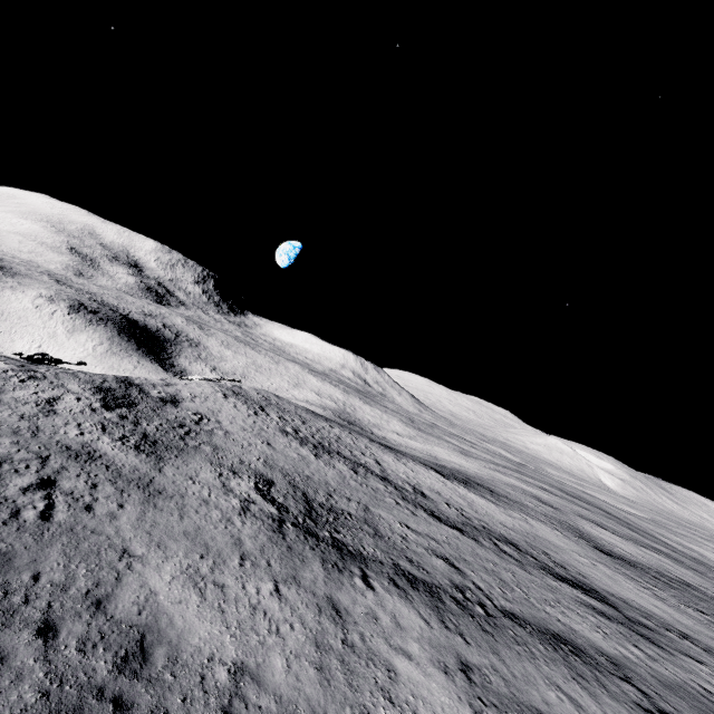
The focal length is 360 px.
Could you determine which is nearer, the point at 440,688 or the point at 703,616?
the point at 440,688

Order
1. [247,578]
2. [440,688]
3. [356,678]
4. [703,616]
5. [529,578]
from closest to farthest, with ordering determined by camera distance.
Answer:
[356,678], [440,688], [247,578], [529,578], [703,616]

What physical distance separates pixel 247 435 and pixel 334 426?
843 inches

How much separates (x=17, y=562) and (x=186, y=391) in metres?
27.5

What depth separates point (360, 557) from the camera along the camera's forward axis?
1591cm

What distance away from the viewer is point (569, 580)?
25312 mm

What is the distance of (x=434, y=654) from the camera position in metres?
11.3

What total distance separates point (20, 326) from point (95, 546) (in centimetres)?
9733

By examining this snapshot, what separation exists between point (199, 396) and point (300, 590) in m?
26.8

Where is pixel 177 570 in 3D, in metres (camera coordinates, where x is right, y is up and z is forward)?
(-5.31, -6.34, 10.59)

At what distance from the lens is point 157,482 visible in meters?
15.9

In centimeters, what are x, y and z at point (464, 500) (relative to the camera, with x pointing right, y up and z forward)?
(1145, -1525, 3797)

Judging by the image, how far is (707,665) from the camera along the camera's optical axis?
19.1m

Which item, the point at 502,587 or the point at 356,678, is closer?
the point at 356,678

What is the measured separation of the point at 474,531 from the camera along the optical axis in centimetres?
2814

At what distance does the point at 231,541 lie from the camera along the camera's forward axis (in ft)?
43.3

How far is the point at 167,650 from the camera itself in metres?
7.95

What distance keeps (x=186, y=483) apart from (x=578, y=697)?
1706cm

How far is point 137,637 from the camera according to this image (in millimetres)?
7980

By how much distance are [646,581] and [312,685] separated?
41367 millimetres

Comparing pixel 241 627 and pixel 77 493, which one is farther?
pixel 77 493

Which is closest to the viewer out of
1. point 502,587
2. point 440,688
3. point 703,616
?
point 440,688

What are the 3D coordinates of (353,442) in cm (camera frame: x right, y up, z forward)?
(-48, -1046, 4375)
